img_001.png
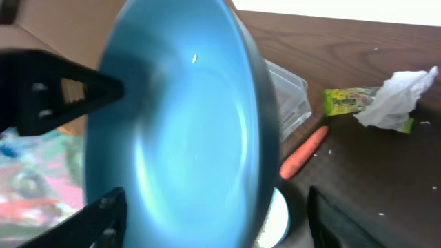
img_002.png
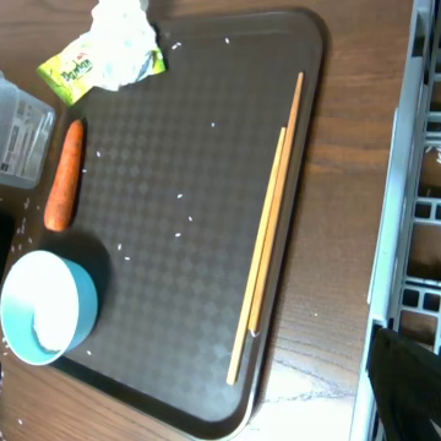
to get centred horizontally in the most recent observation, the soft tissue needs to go right.
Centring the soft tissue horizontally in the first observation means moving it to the left.
